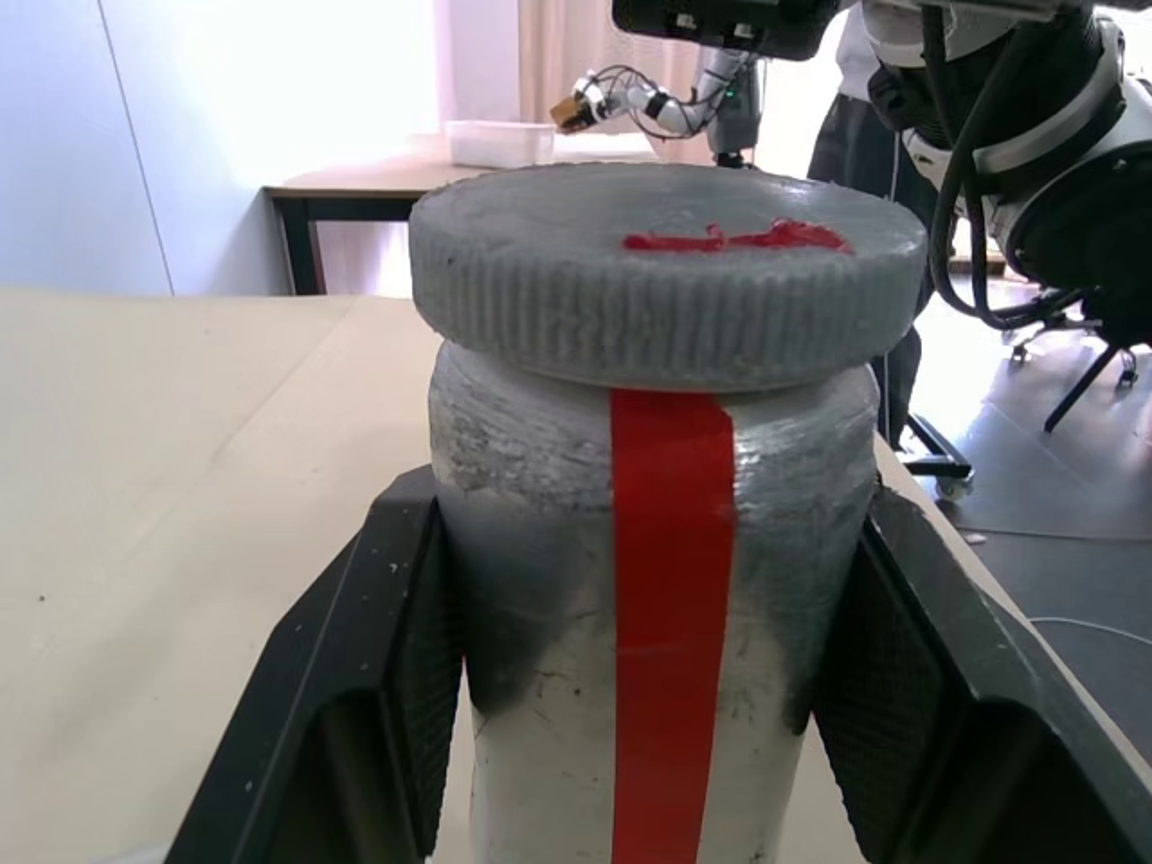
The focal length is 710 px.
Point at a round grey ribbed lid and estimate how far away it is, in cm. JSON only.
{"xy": [526, 278], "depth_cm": 5.7}
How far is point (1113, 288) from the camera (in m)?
0.272
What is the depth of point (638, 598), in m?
0.063
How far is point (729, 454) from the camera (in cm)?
5.9
